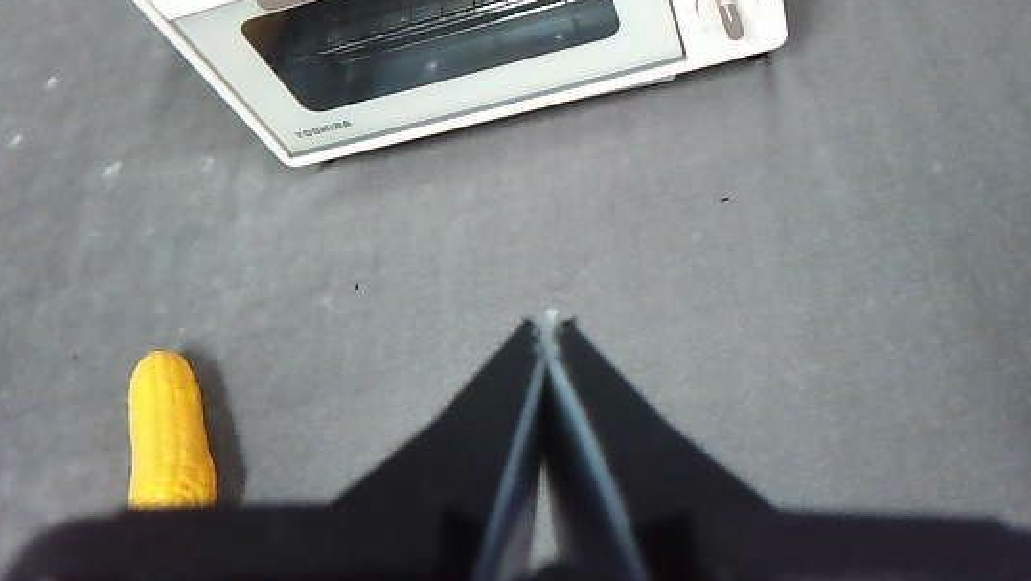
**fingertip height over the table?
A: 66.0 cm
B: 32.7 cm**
B

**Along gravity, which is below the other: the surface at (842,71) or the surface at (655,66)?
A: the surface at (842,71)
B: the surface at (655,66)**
A

